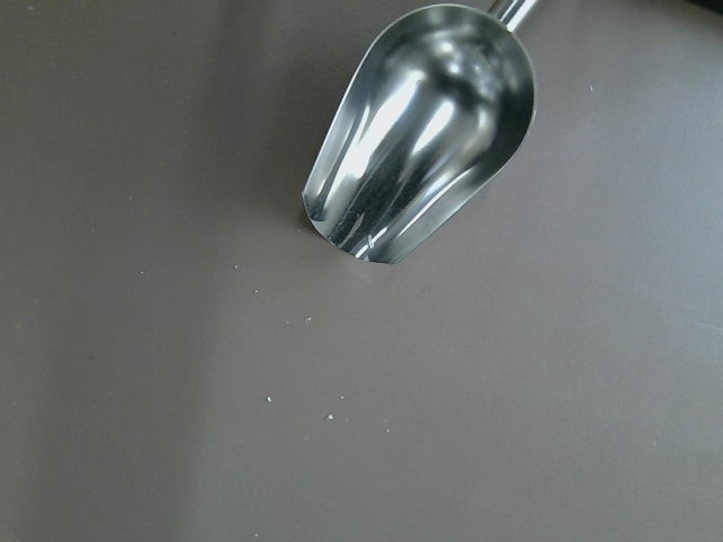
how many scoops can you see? there is one scoop.
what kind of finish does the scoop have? smooth, shiny metal
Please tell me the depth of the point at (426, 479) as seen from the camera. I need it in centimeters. 33.9 centimeters
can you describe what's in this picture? a shiny metal scoop lies on a plain grey-brown surface, near the top of the view with its handle running out of frame. a few tiny pale specks are scattered over the surface, and the rest of it is mostly empty.
